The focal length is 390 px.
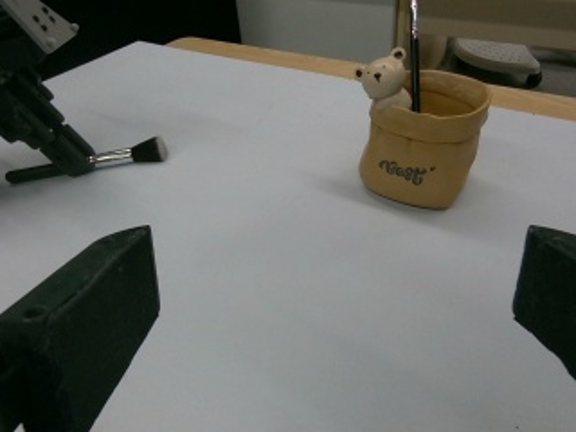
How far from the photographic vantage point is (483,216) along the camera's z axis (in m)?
0.272

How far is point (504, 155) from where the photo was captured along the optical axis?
0.323m

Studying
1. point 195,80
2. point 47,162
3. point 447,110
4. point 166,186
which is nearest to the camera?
point 447,110

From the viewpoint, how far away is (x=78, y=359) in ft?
0.211

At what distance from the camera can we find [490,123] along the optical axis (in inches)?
14.30

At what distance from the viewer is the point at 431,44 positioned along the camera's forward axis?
67.25 inches

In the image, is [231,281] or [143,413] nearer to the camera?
[143,413]

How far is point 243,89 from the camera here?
1.568ft

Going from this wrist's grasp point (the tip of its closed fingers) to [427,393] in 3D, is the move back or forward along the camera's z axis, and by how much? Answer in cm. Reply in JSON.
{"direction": "forward", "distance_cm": 7.6}

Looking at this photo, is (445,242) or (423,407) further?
(445,242)

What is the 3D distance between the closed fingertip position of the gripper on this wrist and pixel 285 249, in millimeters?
160

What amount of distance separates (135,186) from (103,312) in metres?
0.297

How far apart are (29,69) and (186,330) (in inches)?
10.80

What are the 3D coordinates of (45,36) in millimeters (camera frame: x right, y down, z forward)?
(-172, -128, 282)

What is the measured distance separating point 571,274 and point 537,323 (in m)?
0.016

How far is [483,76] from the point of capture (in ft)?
5.846

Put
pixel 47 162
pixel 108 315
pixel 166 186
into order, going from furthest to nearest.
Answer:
pixel 47 162
pixel 166 186
pixel 108 315

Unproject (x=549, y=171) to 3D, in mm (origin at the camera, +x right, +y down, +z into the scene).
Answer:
(208, -35, 302)

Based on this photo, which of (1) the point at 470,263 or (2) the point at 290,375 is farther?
(1) the point at 470,263

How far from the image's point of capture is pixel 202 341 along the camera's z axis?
225 millimetres

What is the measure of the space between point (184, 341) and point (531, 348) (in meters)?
0.188

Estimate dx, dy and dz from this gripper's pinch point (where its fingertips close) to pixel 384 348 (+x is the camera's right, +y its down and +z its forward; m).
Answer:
(0.039, 0.065, 0.096)

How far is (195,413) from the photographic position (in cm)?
19.4

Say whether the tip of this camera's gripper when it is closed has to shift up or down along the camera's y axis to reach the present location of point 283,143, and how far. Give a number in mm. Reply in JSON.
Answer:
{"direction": "up", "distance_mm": 76}

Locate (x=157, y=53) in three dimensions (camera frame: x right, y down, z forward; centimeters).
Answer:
(-20.3, -25.4, 61.4)

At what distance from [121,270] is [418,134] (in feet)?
0.701

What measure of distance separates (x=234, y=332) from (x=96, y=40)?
141.8cm
